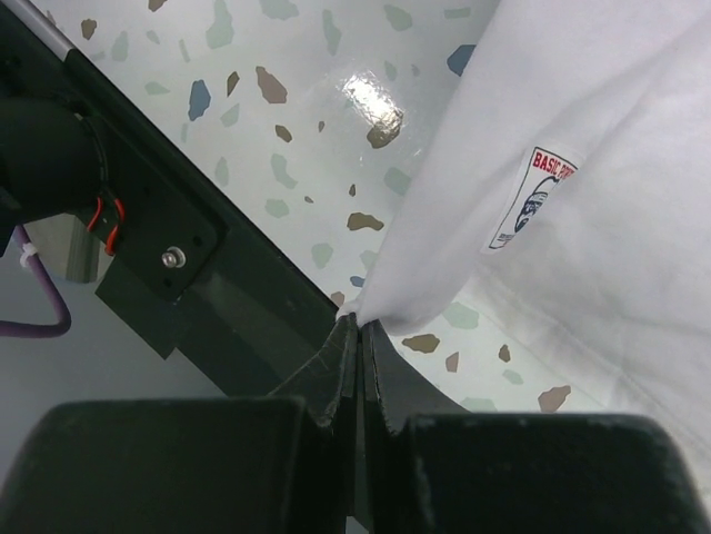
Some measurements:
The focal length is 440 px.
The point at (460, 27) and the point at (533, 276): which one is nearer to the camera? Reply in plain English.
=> The point at (460, 27) is nearer.
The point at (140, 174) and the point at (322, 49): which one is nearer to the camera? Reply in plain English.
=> The point at (322, 49) is nearer.
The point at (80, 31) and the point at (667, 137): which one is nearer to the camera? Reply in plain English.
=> The point at (667, 137) is nearer.
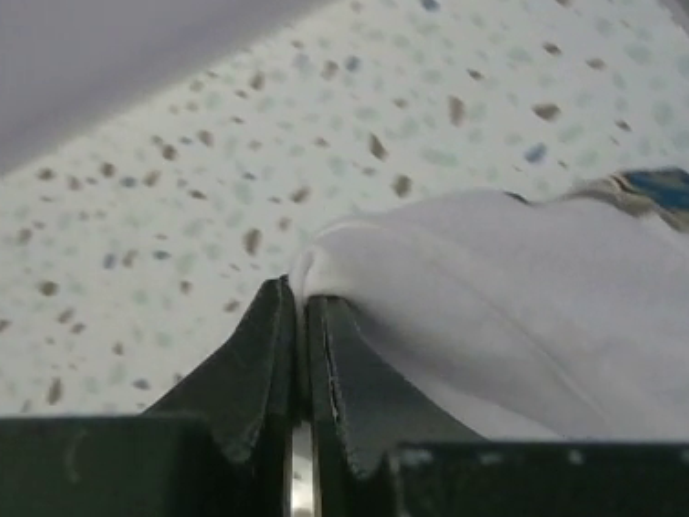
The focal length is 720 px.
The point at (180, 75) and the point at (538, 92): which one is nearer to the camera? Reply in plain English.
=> The point at (538, 92) is nearer.
